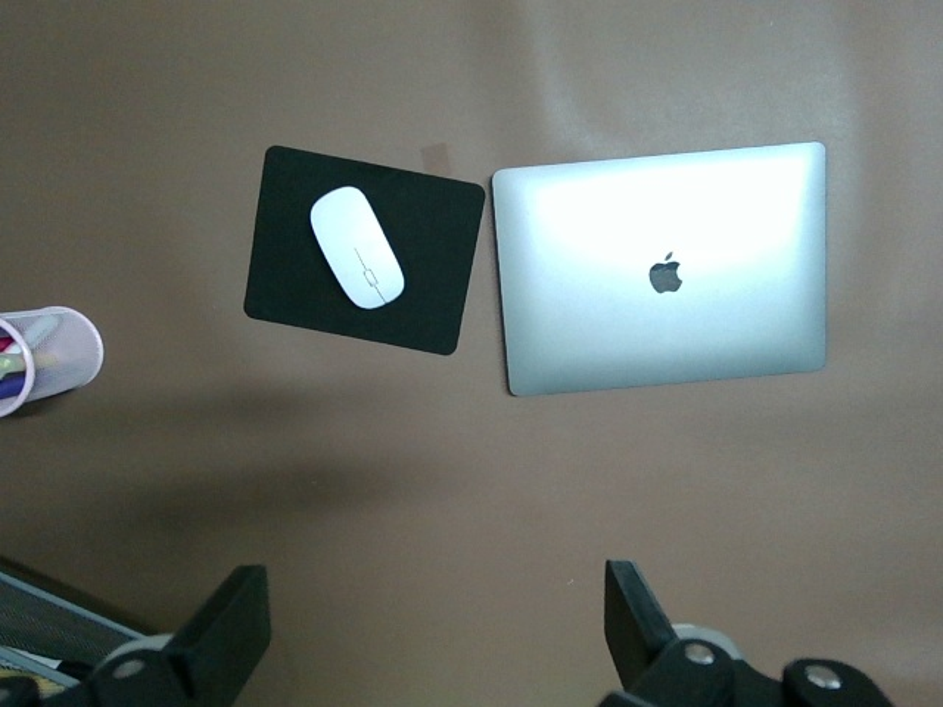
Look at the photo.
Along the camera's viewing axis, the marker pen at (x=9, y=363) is 458mm out.
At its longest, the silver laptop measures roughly 303mm.
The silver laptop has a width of 209mm.
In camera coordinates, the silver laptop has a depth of 528mm.
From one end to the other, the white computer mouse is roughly 110mm.
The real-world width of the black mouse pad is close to 205mm.
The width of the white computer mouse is 55mm.
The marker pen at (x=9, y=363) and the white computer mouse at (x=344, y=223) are 292mm apart.
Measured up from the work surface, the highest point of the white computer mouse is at 26mm.
